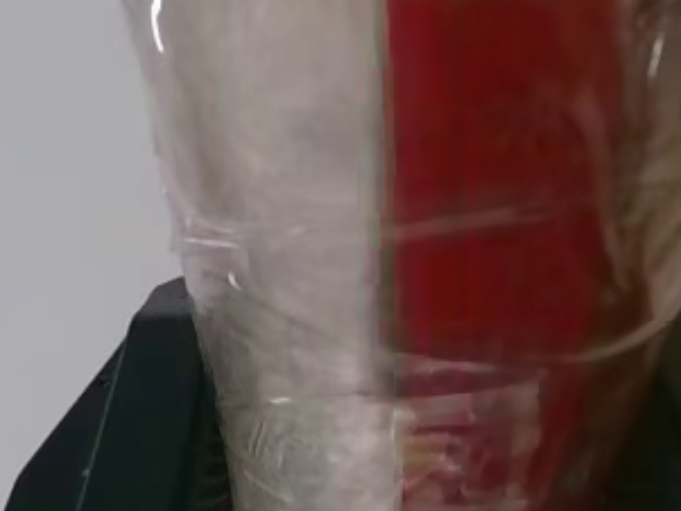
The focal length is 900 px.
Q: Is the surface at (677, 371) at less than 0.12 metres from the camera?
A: yes
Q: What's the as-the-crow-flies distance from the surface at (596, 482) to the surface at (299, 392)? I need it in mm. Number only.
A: 26
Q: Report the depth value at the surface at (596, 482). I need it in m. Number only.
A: 0.074
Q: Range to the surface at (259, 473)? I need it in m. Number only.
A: 0.073
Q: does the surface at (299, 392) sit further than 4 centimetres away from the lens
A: yes
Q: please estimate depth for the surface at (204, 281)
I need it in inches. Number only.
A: 2.6
